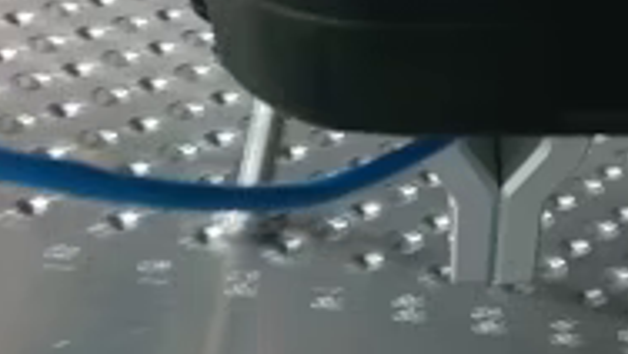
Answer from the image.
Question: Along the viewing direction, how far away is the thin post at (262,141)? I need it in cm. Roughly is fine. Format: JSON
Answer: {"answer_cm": 24}

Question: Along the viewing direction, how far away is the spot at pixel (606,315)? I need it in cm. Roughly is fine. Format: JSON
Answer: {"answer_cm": 25}

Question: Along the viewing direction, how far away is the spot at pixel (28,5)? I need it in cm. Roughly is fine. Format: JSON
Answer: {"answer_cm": 31}

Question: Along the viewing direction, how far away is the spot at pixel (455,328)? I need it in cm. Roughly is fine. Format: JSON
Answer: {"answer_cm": 24}

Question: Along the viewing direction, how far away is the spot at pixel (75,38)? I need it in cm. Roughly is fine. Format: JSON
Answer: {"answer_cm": 30}

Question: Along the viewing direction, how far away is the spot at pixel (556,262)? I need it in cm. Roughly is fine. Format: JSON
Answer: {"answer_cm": 27}

